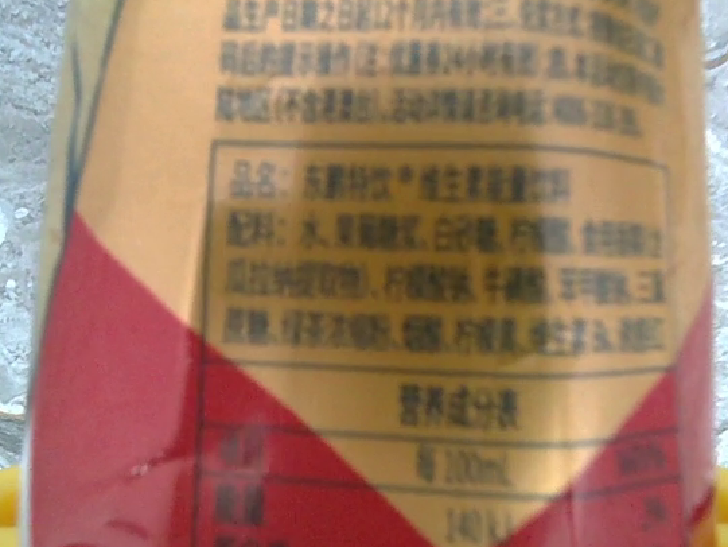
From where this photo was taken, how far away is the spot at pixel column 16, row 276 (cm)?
about 10.3 centimetres
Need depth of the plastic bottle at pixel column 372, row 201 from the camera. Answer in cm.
about 5.2 centimetres
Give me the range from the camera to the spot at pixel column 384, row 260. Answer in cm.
about 5.1 centimetres
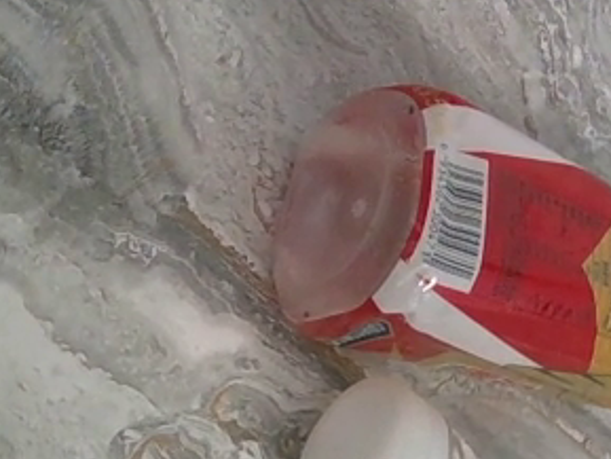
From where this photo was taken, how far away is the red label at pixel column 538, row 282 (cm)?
about 20.4 centimetres
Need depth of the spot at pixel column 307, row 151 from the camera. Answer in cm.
about 23.9 centimetres
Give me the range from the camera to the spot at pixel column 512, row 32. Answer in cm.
about 30.8 centimetres
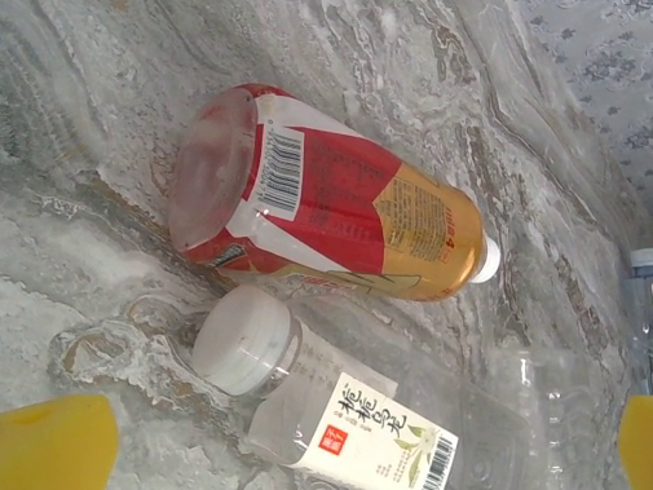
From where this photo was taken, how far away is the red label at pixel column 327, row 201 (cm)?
about 18.6 centimetres
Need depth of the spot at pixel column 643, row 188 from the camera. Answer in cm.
about 62.5 centimetres
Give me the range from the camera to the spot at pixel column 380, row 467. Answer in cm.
about 21.0 centimetres
